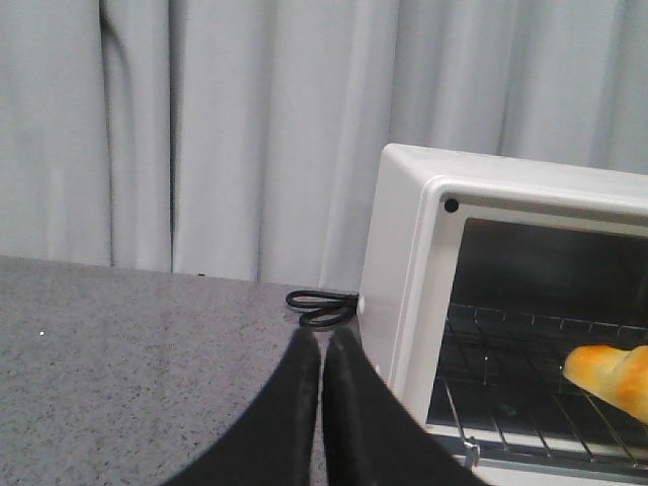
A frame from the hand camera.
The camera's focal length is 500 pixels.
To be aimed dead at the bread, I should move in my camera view down.
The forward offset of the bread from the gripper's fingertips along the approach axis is 0.151 metres.
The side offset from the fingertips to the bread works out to 0.175 metres to the right.
